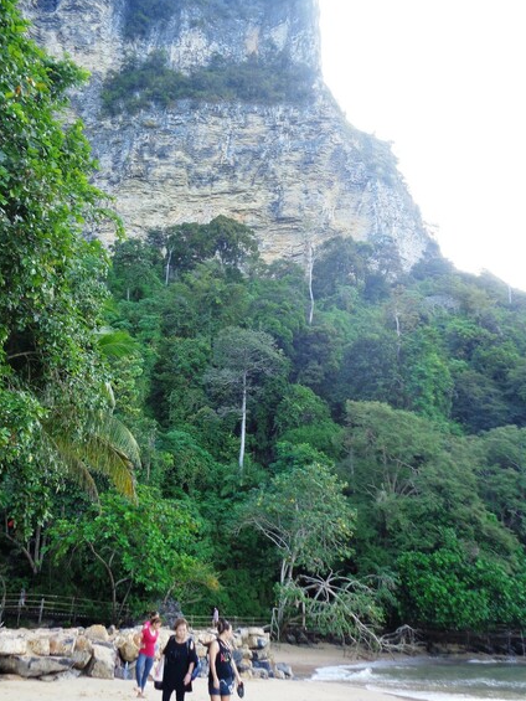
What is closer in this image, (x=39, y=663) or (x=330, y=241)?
(x=39, y=663)

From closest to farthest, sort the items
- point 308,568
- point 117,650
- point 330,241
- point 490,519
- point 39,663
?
point 39,663 → point 117,650 → point 308,568 → point 490,519 → point 330,241

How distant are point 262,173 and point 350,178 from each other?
788 centimetres

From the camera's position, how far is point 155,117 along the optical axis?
46103mm

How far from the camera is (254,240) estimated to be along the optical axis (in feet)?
135

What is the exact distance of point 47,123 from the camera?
496cm

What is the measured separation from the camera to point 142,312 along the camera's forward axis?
2936cm

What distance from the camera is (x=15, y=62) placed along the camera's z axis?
4380 mm

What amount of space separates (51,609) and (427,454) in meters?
14.4

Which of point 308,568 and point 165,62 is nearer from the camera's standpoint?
point 308,568

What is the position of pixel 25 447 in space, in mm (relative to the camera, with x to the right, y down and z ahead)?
(-2507, 1021, 5555)

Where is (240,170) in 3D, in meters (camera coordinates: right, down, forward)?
(-1.99, -15.33, 46.10)

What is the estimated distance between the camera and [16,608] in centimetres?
1300

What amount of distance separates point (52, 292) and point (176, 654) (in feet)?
11.7

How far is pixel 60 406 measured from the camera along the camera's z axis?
6.18 m

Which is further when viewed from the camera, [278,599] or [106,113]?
[106,113]

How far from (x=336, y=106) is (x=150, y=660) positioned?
172 feet

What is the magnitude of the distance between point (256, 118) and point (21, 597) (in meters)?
44.1

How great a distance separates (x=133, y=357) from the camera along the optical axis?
12.6 m

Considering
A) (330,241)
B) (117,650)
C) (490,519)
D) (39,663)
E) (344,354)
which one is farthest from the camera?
(330,241)

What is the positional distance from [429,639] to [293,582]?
19.8 ft

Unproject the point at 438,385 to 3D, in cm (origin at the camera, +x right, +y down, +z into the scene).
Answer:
(923, 184, 2879)

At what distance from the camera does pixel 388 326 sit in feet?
110
